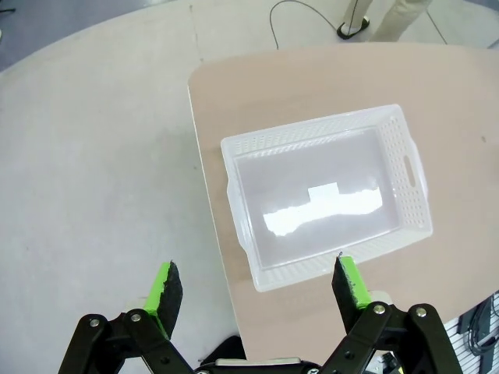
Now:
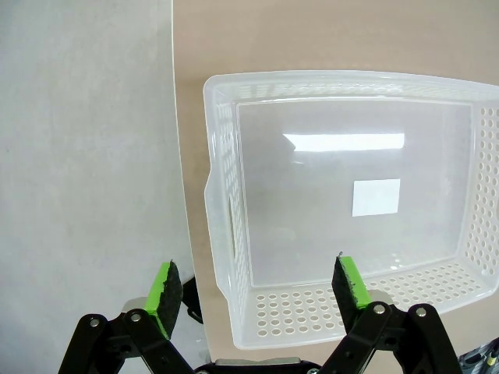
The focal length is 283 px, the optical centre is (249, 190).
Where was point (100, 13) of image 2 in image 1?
[105, 123]
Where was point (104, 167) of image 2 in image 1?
[123, 258]
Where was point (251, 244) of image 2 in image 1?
[256, 238]
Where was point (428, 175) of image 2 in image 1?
[356, 176]
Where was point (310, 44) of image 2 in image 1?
[268, 120]
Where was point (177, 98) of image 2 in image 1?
[202, 160]
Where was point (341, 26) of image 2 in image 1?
[282, 106]
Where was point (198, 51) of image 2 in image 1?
[210, 134]
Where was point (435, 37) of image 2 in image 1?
[339, 96]
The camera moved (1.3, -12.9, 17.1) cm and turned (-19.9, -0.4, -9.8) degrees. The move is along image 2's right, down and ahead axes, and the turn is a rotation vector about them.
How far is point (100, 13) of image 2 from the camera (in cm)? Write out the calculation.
Match in image 1: (105, 123)
Lens distortion: too large to triangulate
Depth by eye ≈ 95.2 cm
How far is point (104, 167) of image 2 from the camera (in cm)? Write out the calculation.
Match in image 1: (123, 258)
Lens distortion: too large to triangulate
Depth by eye ≈ 115.4 cm
